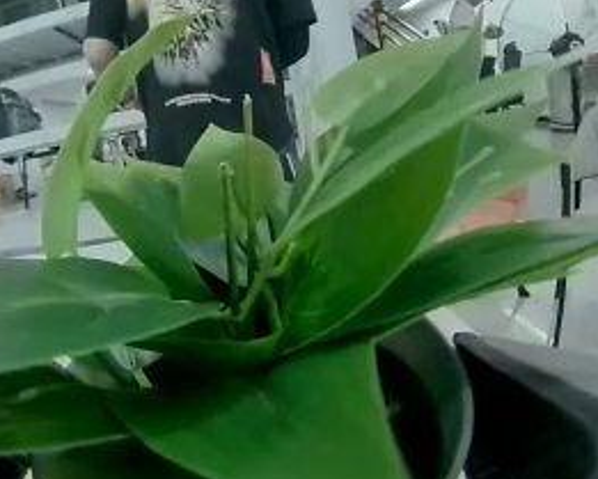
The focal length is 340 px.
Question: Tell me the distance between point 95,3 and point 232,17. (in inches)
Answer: 13

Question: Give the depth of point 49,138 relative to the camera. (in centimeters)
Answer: 104

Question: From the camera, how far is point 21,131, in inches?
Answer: 46

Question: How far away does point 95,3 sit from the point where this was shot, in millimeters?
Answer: 574

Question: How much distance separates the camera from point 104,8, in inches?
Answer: 23

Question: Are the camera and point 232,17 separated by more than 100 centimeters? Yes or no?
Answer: No

